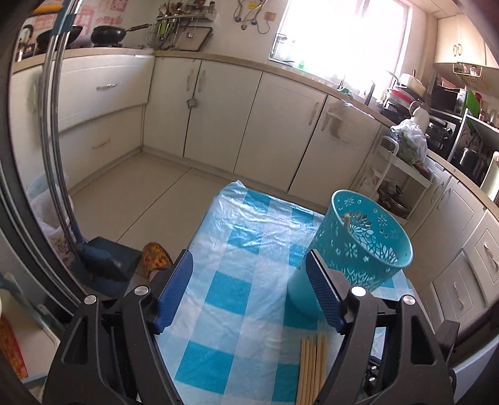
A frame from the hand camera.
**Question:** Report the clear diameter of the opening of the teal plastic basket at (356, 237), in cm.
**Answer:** 12cm

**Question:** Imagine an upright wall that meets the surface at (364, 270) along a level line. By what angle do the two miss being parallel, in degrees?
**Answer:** 5°

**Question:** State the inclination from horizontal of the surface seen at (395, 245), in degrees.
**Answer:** 86°

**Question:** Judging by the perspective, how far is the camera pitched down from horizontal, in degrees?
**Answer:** 36°

